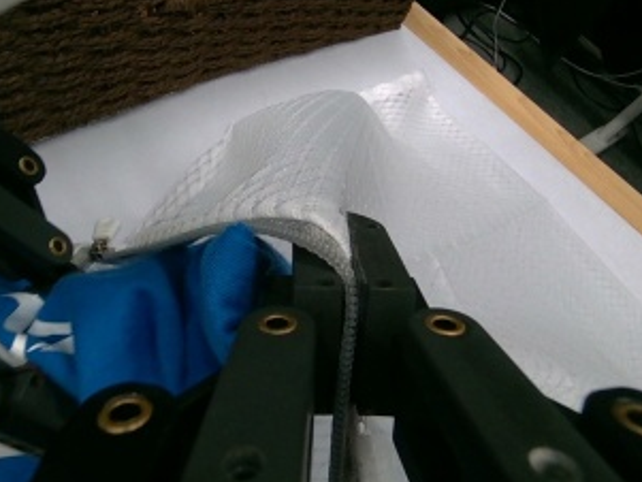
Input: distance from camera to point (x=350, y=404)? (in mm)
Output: 83 millimeters
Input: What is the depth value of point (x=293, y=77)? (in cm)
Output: 33.5 centimeters
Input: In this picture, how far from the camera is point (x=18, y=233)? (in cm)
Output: 10.6 centimeters
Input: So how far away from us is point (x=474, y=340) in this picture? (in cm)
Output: 7.0 centimeters
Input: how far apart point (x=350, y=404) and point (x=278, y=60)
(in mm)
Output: 306 millimeters
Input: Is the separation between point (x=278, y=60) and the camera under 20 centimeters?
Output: nope
